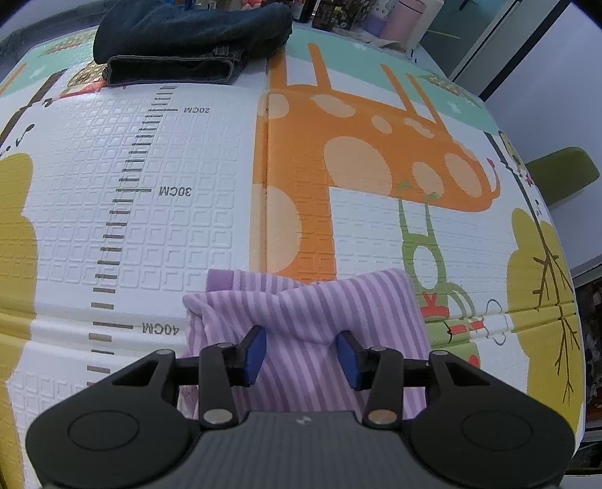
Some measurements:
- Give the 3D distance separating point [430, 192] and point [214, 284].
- Point [430, 192] and point [214, 284] are 254mm apart.
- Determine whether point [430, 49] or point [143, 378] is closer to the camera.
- Point [430, 49] and point [143, 378] differ in depth, and the closer of them is point [143, 378].
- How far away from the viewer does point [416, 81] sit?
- Measured from the camera, point [416, 81] is 452mm away.
